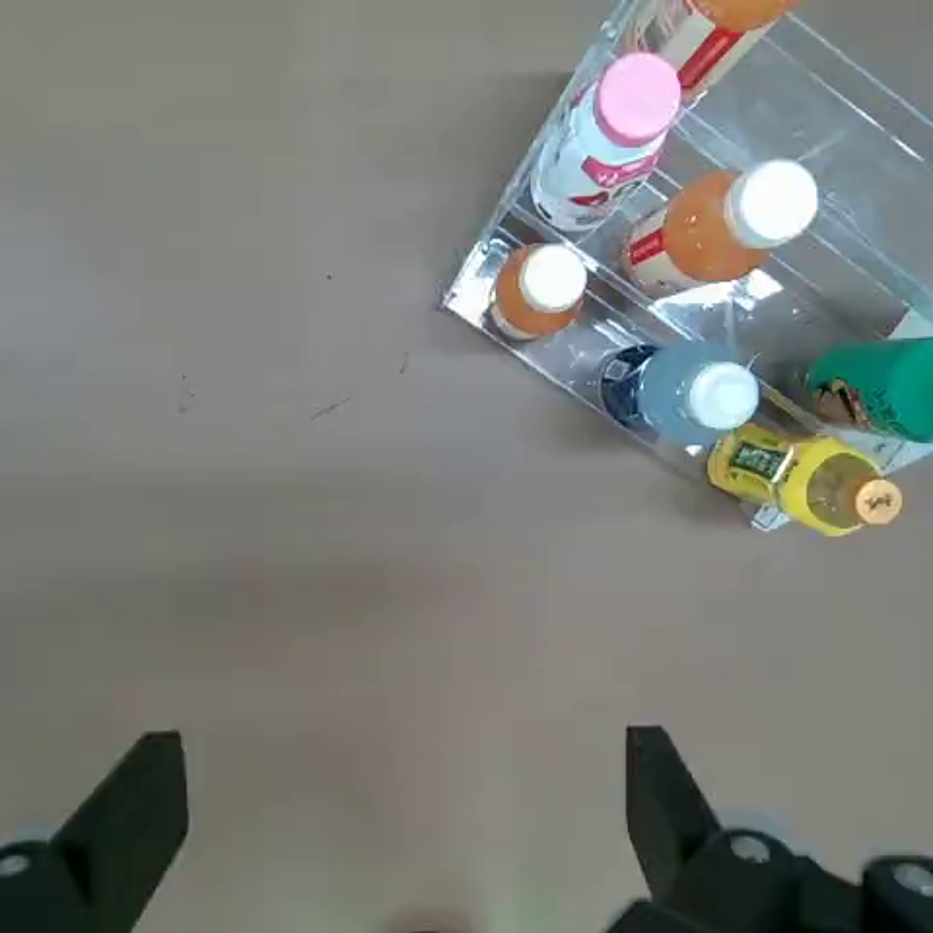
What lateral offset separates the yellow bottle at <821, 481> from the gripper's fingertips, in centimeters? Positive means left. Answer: -24.9
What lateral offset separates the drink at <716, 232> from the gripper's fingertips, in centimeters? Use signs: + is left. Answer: -14.5
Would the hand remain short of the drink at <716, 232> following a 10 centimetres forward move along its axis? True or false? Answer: True
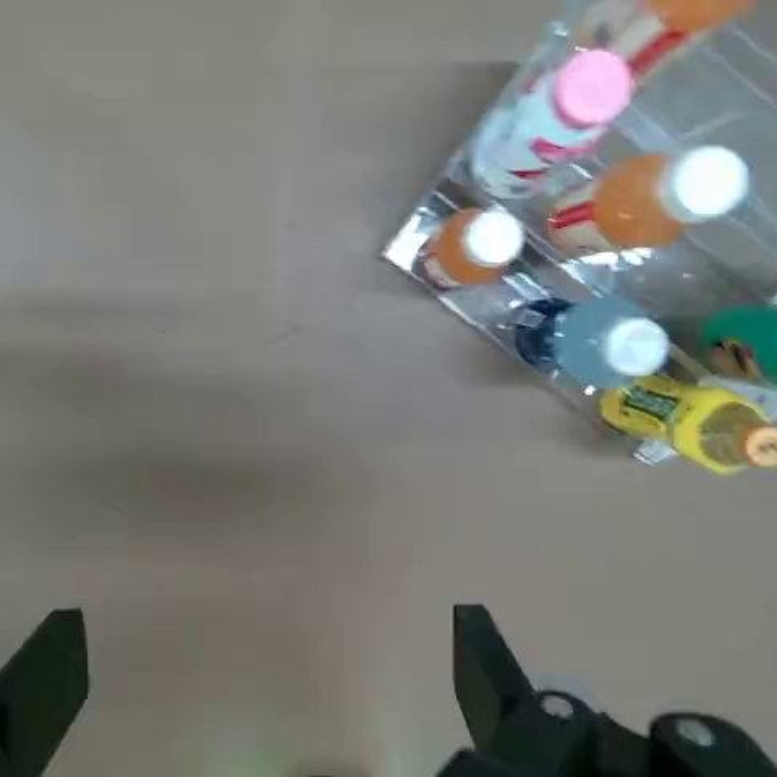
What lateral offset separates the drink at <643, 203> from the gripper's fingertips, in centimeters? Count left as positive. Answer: -21.1
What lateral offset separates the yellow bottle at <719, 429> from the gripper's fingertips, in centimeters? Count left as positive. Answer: -31.6
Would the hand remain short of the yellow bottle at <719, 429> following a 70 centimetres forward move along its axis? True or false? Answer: False
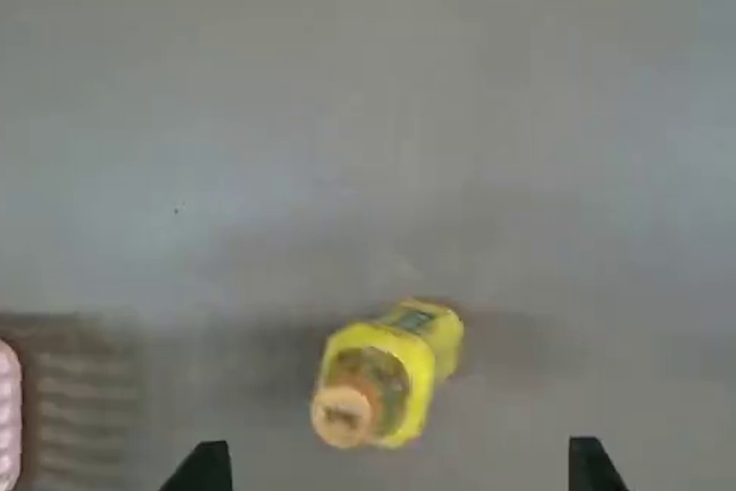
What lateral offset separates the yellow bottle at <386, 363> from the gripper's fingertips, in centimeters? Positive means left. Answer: +1.8
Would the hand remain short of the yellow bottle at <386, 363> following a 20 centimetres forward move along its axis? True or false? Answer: False
